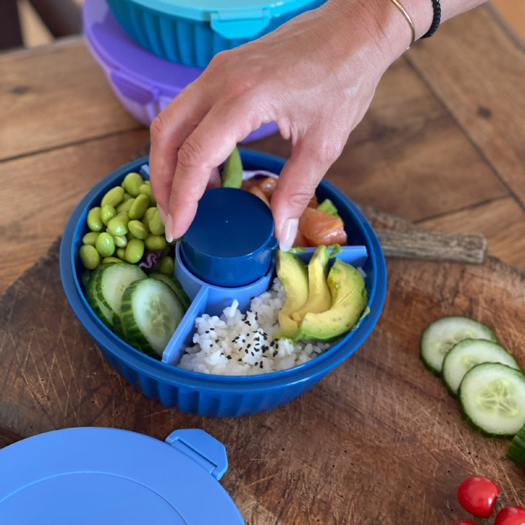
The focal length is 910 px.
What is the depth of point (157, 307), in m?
0.509
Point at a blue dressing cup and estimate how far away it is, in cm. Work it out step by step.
Position in the image: (229, 239)
Edge pixels: (214, 285), (245, 190)
Size in the image = √((245 − 214)² + (285 − 190)²) = 100 px
True size ≈ 5.6 cm
Distance = focal length × true size ÷ size in the image = 910 × 5.6 ÷ 100 = 51.0 cm
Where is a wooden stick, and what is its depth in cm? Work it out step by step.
Position in the image: (433, 246)
Edge pixels: (379, 241), (485, 250)
Size in the image = √((485 − 379)² + (250 − 241)²) = 106 px
True size ≈ 7.2 cm
Distance = focal length × true size ÷ size in the image = 910 × 7.2 ÷ 106 = 61.8 cm
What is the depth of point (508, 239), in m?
0.642
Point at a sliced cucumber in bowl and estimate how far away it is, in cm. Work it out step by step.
Position in the image: (150, 315)
Edge pixels: (150, 279), (151, 356)
Size in the image = √((151 − 150)² + (356 − 279)²) = 77 px
True size ≈ 4.3 cm
Distance = focal length × true size ÷ size in the image = 910 × 4.3 ÷ 77 = 50.8 cm
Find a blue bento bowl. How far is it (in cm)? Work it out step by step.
Position in the image: (220, 385)
Edge pixels: (81, 322), (380, 312)
Size in the image = √((380 − 81)² + (322 − 312)²) = 299 px
True size ≈ 16.6 cm
Distance = focal length × true size ÷ size in the image = 910 × 16.6 ÷ 299 = 50.5 cm
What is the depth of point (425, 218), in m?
0.648
